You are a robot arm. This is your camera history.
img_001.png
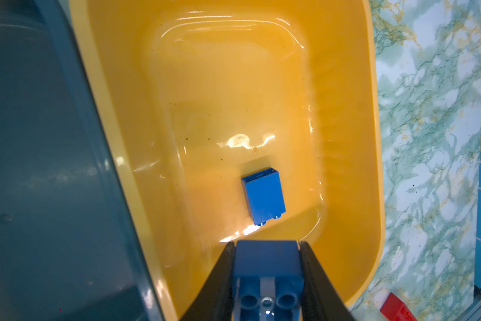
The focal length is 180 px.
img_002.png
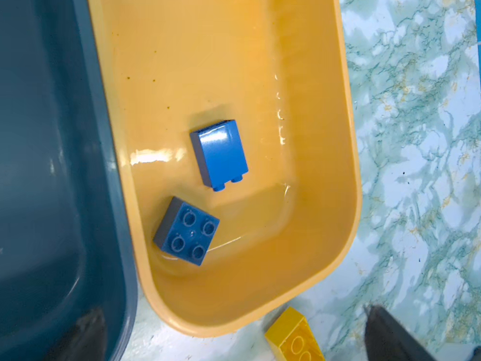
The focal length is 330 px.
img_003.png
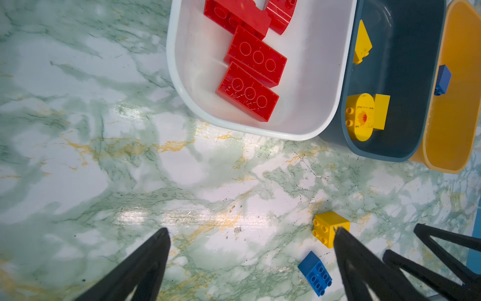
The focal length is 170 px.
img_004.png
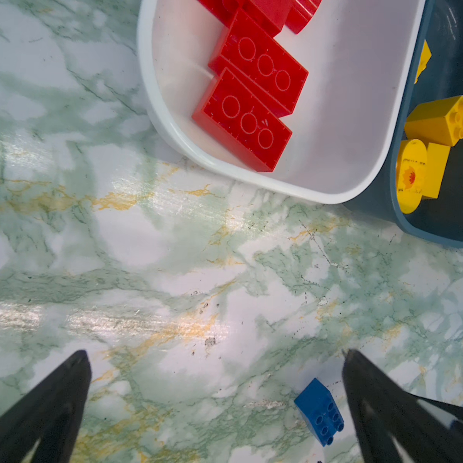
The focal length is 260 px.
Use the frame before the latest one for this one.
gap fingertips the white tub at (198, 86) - 0.15 m
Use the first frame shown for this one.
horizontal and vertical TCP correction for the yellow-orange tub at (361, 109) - right by 0.08 m, up by 0.05 m
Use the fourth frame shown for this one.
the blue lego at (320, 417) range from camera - 0.25 m
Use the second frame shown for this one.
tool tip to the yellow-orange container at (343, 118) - 0.17 m
